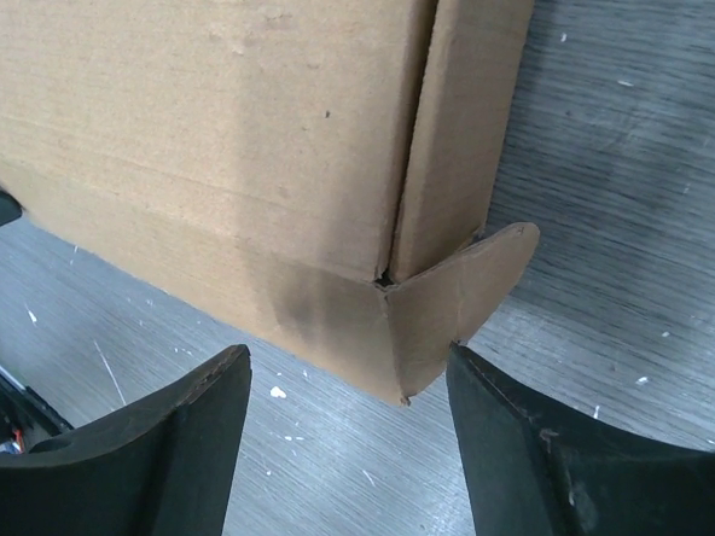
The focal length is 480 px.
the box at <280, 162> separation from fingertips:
0.062 m
